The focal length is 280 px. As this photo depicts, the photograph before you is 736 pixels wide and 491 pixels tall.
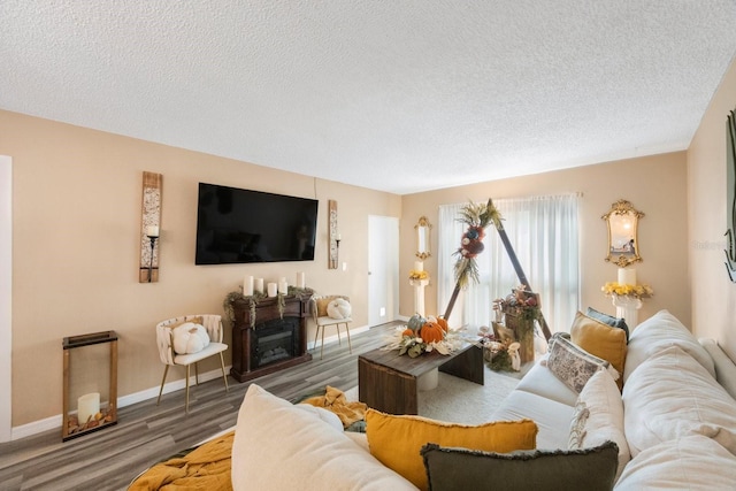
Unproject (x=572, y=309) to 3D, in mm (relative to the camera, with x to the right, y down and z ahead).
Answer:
(2647, 835, 3664)

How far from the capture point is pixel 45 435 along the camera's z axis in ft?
7.27

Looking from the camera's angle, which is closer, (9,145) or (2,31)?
(2,31)

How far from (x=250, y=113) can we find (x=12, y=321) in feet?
7.98

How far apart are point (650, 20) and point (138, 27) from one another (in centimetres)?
241

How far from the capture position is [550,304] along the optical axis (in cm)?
378

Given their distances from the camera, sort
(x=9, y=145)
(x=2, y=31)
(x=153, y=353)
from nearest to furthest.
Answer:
1. (x=2, y=31)
2. (x=9, y=145)
3. (x=153, y=353)

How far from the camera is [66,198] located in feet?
7.86

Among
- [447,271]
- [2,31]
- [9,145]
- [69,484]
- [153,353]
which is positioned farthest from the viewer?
[447,271]

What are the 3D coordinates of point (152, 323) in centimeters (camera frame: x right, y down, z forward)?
(-215, 78, 282)

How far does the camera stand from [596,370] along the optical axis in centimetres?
175

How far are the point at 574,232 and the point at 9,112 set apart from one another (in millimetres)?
5682

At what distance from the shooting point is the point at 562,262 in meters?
3.69

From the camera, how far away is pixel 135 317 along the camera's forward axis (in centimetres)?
272

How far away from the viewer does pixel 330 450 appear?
0.78m

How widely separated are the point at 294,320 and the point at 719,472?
3433 mm

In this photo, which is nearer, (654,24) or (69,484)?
(654,24)

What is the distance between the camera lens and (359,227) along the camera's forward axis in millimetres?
4852

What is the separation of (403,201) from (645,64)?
13.4 feet

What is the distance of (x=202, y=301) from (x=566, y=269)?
4.47m

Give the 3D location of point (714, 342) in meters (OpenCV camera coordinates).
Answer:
(2.13, 0.59, 1.74)

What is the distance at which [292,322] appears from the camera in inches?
141

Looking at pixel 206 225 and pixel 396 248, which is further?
pixel 396 248
